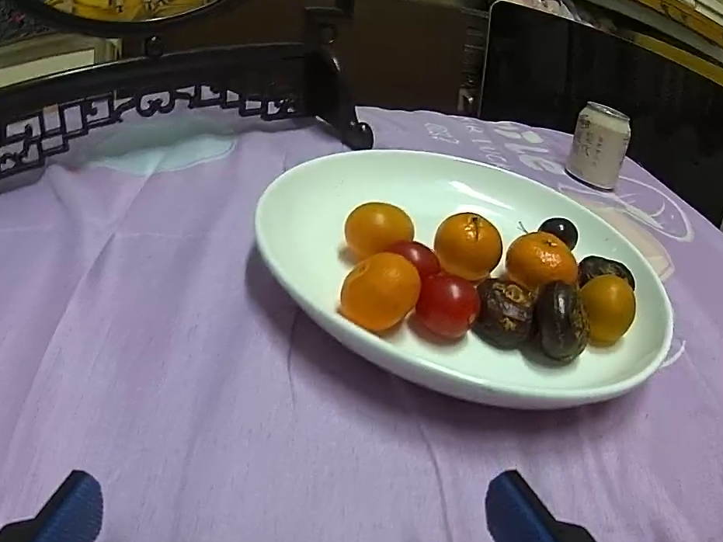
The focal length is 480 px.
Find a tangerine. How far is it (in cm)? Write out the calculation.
Location: (380, 291)
Endpoints: (354, 267), (405, 315)
Size in pixels = sqrt((405 - 354)^2 + (315 - 267)^2) = 70 px
True size ≈ 3.2 cm
Depth = focal length * true size / size in pixels = 480 * 3.2 / 70 = 21.9 cm
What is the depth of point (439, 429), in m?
0.19
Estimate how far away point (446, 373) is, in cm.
16.7
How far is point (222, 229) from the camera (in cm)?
31.0
